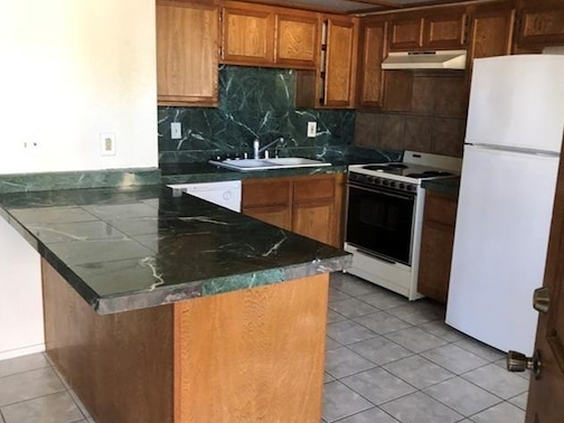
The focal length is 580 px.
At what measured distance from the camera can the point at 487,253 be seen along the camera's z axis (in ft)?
11.2

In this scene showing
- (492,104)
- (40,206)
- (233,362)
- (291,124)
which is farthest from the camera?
(291,124)

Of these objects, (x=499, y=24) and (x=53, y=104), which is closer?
(x=53, y=104)

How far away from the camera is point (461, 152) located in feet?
14.3

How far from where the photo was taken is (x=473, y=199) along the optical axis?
3.48 meters

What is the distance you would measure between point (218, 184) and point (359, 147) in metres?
1.80

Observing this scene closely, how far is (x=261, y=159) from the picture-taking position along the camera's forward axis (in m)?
4.78

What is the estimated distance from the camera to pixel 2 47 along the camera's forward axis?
2946 mm

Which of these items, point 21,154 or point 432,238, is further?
point 432,238

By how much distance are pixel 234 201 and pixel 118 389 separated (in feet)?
6.60

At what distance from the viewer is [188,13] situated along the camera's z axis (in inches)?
158

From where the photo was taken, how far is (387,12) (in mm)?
4573

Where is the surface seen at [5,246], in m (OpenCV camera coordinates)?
(-1.47, 0.19, 3.11)

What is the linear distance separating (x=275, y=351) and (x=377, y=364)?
55.5 inches

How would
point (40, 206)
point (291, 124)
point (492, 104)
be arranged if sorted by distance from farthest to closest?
1. point (291, 124)
2. point (492, 104)
3. point (40, 206)

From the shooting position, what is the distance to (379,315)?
401 cm

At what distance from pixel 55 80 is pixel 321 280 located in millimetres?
1922

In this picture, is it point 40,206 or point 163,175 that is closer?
point 40,206

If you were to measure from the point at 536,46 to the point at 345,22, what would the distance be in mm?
1692

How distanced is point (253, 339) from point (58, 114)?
1863 mm

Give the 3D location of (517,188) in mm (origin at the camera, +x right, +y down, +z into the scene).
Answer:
(1320, -128, 3206)

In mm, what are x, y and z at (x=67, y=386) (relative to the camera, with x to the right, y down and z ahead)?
(-1082, 885, 2941)

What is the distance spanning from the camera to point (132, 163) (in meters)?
3.42
